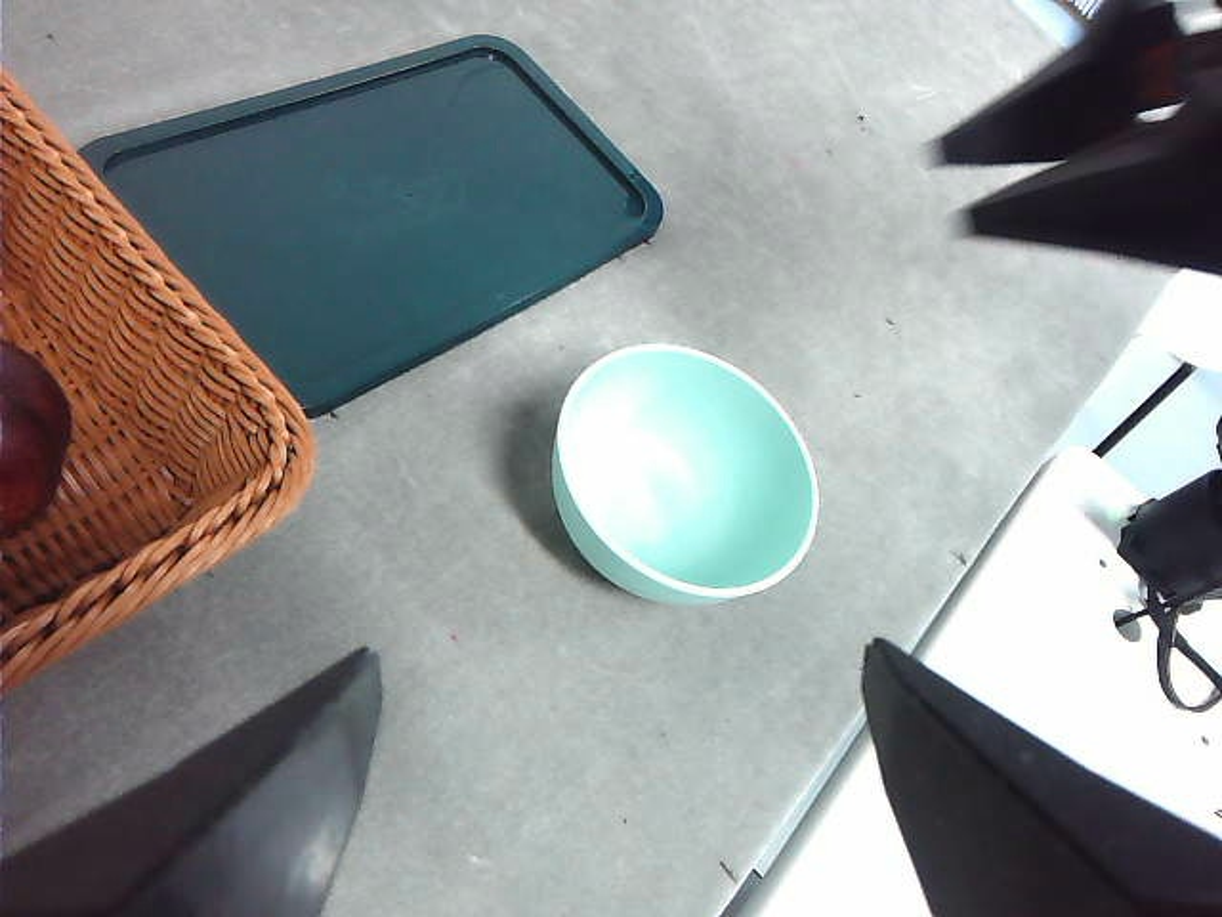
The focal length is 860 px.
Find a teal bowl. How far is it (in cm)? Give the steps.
Position in the image: (688, 472)
Endpoints: (552, 474), (816, 474)
Size in pixels = 816 - 552 = 264 px
Actual size: about 12.0 cm
Depth = focal length * actual size / size in pixels = 860 * 12.0 / 264 = 39.1 cm
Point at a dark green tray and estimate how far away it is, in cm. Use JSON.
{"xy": [361, 191], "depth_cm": 43.7}
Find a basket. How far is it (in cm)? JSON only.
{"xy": [134, 421], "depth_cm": 32.9}
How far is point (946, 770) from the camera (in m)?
0.095
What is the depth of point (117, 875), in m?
0.071
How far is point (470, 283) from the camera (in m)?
0.435
